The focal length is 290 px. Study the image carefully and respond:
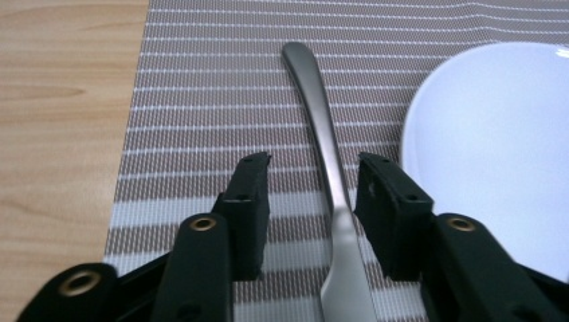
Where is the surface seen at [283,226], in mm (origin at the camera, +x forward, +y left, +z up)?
(129, 1, -29)

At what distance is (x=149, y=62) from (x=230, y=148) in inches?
2.85

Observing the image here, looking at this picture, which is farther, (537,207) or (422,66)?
(422,66)

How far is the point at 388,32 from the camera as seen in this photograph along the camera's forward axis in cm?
19.5

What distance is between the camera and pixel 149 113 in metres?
0.149

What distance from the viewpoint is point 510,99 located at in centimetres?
17.1

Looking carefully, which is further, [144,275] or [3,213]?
[3,213]

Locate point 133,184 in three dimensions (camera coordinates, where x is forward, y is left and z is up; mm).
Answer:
(131, 69, -10)

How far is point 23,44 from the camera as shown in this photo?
16.1 cm

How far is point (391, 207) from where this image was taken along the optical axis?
0.242 feet

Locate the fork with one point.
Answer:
(322, 134)

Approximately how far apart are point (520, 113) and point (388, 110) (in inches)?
3.08

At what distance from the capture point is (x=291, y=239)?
127 mm

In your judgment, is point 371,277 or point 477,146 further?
point 477,146

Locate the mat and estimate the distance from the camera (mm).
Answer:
(201, 81), 161 mm

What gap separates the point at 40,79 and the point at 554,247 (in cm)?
26.6

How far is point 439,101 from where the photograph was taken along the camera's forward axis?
153mm

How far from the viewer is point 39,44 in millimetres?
162
